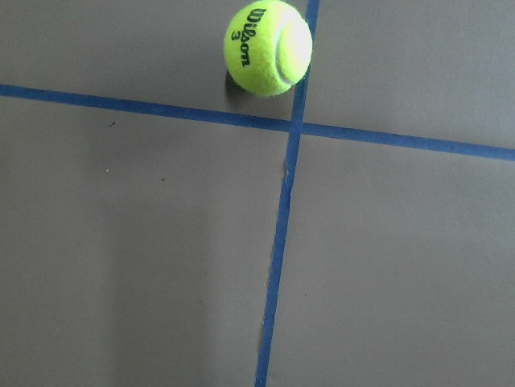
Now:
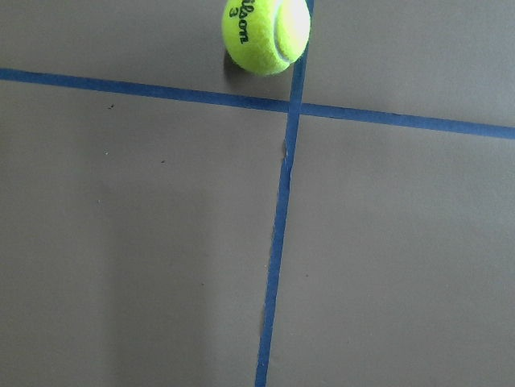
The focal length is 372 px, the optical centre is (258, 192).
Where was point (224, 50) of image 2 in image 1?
[225, 70]
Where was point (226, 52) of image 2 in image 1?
[228, 73]
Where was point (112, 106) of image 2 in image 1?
[113, 123]
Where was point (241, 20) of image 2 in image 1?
[243, 44]
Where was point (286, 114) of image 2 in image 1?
[286, 134]
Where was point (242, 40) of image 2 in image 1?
[244, 63]
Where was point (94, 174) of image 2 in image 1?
[95, 191]
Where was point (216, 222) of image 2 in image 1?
[215, 240]
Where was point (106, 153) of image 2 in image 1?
[107, 170]
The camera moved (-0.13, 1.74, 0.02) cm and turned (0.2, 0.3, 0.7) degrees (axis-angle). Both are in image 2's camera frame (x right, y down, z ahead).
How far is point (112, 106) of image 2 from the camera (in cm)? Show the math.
In image 1: (113, 123)
Lens distortion: small
Corrected for the turn = (113, 123) rotated by (-0.2, -0.3, -0.7) degrees = (110, 126)
Shift in y = 126 - 106 = 20 px
Pixels from centre = 126 - 192 = -66 px
Depth = (focal length * move down - pixels from centre * move ahead) / shift = (372 * 1.74 - (-66) * 0.02) / 20 = (647.28 - (-1.32)) / 20 = 648.6 / 20 = 32.4 cm
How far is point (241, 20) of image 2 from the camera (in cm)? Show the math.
In image 1: (243, 44)
Lens distortion: small
Corrected for the turn = (243, 44) rotated by (-0.2, -0.3, -0.7) degrees = (239, 46)
Shift in y = 46 - 20 = 26 px
Pixels from centre = 46 - 192 = -146 px
Depth = (focal length * move down - pixels from centre * move ahead) / shift = (372 * 1.74 - (-146) * 0.02) / 26 = (647.28 - (-2.92)) / 26 = 650.2 / 26 = 25.0 cm
